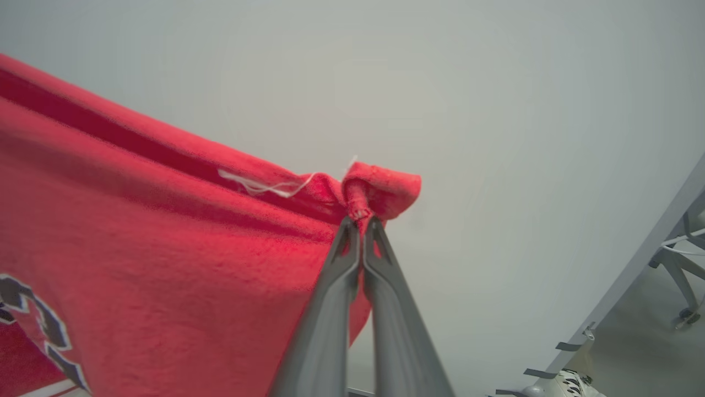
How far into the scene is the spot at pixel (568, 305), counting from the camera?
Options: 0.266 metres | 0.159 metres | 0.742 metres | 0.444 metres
0.444 metres
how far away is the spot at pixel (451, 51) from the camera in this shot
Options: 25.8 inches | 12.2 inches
12.2 inches
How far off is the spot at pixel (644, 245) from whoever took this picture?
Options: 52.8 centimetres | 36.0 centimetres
36.0 centimetres
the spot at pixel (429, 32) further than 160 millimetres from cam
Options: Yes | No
Yes
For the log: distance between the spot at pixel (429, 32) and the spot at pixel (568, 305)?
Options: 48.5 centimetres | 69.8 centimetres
48.5 centimetres
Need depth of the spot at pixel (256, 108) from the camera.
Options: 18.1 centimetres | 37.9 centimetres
37.9 centimetres
